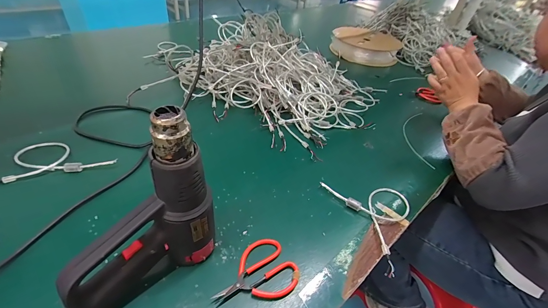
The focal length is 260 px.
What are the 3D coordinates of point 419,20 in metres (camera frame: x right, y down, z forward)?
(0.640, -0.584, 1.152)

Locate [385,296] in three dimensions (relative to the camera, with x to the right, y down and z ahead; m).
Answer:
(0.341, 0.434, 0.801)

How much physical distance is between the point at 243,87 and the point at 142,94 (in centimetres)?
26.1

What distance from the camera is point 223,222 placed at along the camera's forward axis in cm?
42.8

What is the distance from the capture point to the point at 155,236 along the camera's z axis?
0.318 m

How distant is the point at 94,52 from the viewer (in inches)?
72.45

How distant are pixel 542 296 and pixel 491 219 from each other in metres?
0.163

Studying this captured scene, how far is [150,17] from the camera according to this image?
1.717 meters

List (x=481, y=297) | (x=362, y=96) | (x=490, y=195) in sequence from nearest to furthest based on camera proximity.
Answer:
(x=490, y=195) < (x=481, y=297) < (x=362, y=96)

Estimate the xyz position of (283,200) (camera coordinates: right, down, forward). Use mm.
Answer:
(18, 84, 477)

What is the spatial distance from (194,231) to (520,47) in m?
1.836

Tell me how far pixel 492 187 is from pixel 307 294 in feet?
1.390

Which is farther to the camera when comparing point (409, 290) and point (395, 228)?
point (409, 290)

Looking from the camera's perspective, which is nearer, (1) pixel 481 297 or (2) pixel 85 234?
(2) pixel 85 234

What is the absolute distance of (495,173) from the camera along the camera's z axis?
0.478m

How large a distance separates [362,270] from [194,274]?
0.800 feet

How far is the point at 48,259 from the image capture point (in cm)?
35.3

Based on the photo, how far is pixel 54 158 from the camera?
1.594 feet

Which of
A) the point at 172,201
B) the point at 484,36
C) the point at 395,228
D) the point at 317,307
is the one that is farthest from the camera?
the point at 484,36

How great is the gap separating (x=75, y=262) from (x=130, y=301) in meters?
0.096

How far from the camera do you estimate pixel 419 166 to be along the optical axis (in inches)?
28.88

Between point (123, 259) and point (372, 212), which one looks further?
point (372, 212)

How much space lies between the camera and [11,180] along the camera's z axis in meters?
0.441
